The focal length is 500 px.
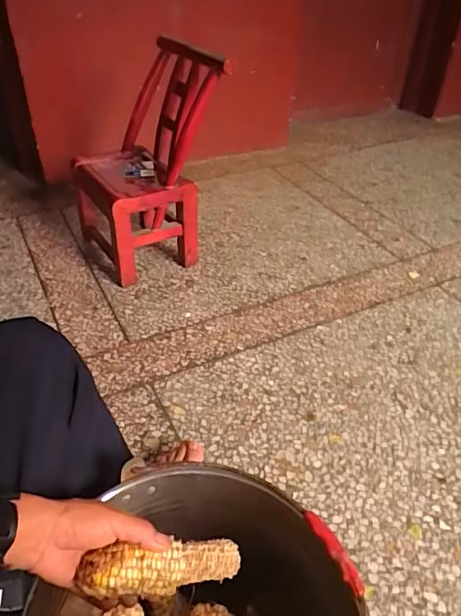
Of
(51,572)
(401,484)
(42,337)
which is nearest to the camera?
(51,572)

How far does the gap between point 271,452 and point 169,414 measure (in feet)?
0.740

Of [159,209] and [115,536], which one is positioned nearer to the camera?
[115,536]

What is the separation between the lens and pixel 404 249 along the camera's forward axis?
1.508 metres

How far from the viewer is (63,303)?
1.306 meters

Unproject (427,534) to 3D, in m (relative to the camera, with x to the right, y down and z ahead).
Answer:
(0.331, 0.381, 0.852)

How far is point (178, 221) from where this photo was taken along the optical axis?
4.412ft

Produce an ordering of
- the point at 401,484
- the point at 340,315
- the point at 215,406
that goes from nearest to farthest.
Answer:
the point at 401,484 → the point at 215,406 → the point at 340,315

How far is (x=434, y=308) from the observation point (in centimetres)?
131.7

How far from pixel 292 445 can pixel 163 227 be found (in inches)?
26.41

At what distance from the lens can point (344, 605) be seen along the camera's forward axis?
2.016 ft

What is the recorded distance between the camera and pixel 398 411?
3.451 feet

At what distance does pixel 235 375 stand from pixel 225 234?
60.2 cm

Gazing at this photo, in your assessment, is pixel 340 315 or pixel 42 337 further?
pixel 340 315

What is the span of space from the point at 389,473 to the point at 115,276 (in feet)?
2.825

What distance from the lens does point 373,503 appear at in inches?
35.25

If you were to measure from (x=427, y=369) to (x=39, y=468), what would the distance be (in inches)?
35.62

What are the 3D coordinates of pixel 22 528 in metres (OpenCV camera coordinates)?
(-0.173, 0.183, 0.411)

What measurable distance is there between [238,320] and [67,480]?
2.499 ft

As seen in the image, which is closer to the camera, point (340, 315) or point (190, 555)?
point (190, 555)

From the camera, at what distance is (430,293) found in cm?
137.8

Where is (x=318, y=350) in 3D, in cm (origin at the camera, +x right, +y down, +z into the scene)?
(21.2, 10.1, 121.4)

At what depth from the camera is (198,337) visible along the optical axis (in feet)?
3.994
